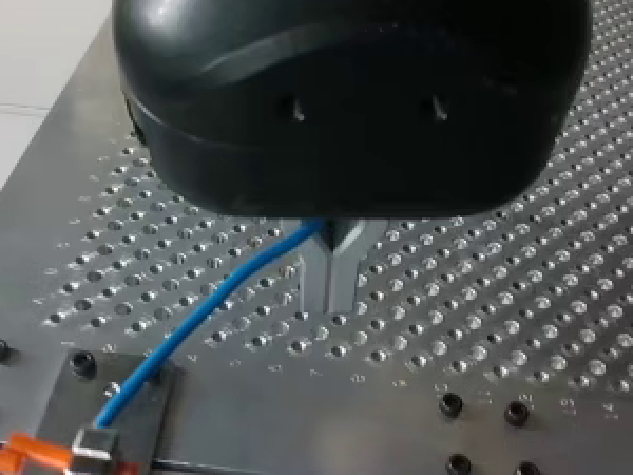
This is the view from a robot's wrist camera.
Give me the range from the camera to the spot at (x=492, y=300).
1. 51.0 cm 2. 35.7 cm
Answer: 2
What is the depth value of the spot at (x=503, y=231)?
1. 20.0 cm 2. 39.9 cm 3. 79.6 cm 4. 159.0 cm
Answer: 2
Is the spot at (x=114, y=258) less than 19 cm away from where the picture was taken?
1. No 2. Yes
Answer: 1
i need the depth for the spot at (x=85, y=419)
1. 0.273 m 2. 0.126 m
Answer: 1
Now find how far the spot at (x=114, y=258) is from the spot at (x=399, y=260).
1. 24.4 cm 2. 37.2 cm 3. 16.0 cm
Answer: 3
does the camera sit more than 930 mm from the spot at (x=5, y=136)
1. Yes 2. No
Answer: 1
